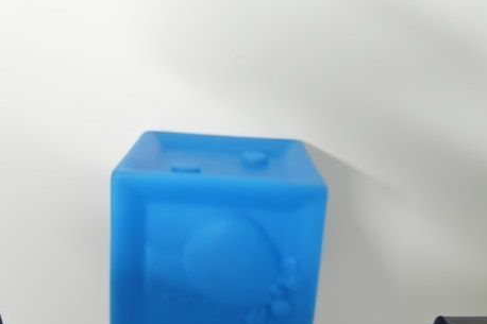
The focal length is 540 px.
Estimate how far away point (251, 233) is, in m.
0.137
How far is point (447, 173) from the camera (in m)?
0.186
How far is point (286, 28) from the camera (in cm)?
17.3
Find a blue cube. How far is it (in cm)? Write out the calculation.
Location: (218, 216)
Edge pixels: (111, 244), (319, 255)
Size in the image = √((319 - 111)² + (255 - 244)²) = 208 px
True size ≈ 5.3 cm
Depth = focal length × true size / size in the image = 540 × 5.3 / 208 = 13.8 cm
